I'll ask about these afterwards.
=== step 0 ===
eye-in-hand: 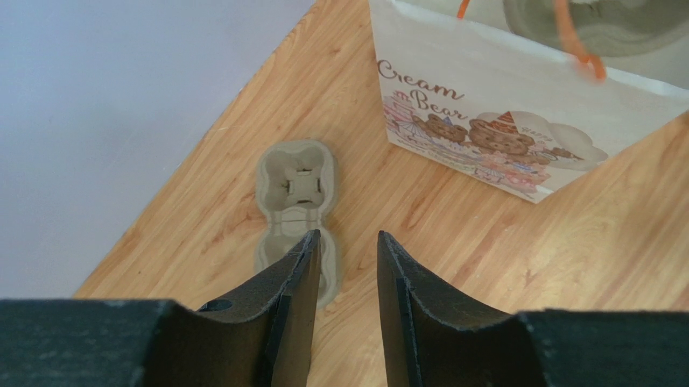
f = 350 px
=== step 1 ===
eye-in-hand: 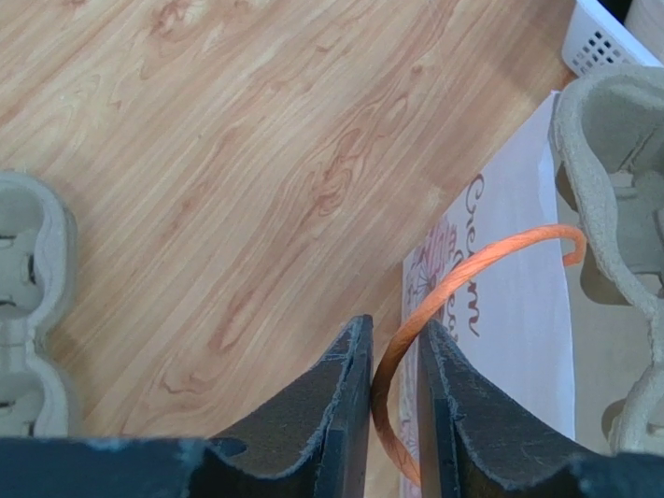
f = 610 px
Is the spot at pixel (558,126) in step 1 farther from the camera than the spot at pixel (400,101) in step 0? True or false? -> false
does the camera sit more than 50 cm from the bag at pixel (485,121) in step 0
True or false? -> false
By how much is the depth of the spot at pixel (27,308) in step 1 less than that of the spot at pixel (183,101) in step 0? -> 8.2 cm
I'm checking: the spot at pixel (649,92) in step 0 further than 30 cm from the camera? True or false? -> false
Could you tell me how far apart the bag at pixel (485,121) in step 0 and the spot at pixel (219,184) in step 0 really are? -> about 40.5 cm
